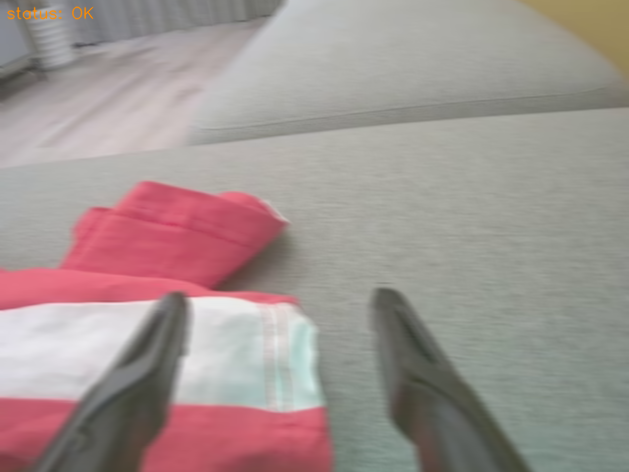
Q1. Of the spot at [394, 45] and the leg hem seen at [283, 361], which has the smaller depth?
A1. The leg hem seen at [283, 361]

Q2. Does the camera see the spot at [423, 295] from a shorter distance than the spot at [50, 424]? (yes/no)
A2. No

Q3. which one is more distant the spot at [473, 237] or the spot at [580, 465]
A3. The spot at [473, 237]

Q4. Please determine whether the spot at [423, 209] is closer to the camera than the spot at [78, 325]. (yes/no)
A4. No

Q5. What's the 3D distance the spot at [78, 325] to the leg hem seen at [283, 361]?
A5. Approx. 6.9 cm

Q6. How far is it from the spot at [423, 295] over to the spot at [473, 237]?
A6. Approx. 5.0 cm

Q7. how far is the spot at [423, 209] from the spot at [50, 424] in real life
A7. Approx. 20.3 cm

